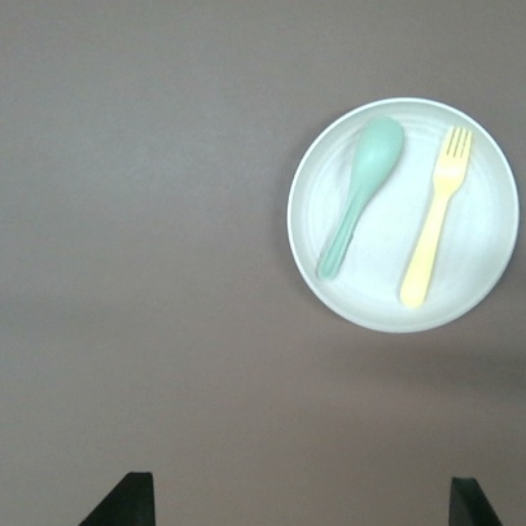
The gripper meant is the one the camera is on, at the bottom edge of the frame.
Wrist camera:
Give me the in-plane correction for aiming the gripper at the plate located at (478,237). In inches, please. -> Right 5.6 inches, up 4.2 inches
In the direction the gripper is pointing, how far off is the plate? In inches, please. -> 11.9 inches
Whether the spoon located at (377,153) is to the gripper's right. -> Yep
To have my jaws aim straight at the spoon, which way in my camera view: up or down? -> Up
From the end effector's own viewpoint, up or down to point at the small pale-yellow plastic fork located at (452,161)? -> Up
Which side of the fingers is the small pale-yellow plastic fork on, and how far over? In inches, please. -> Right 4.5 inches
How far forward of the tool tip is the small pale-yellow plastic fork, along the tool axis? In inches, please. -> 11.5 inches
